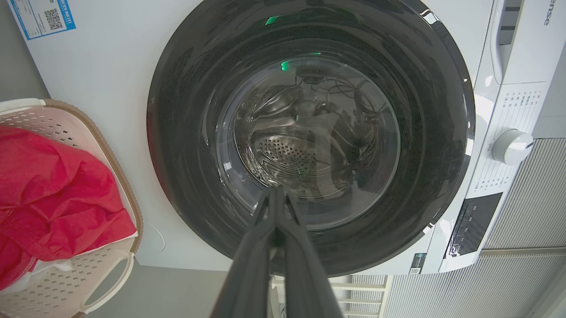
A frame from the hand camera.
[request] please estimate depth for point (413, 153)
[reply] 296 mm
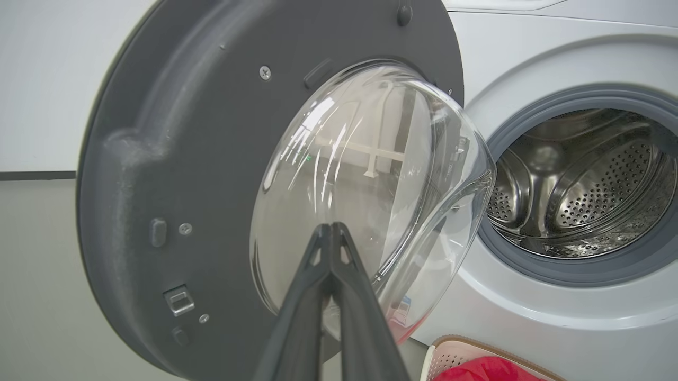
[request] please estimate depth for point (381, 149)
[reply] 174 mm
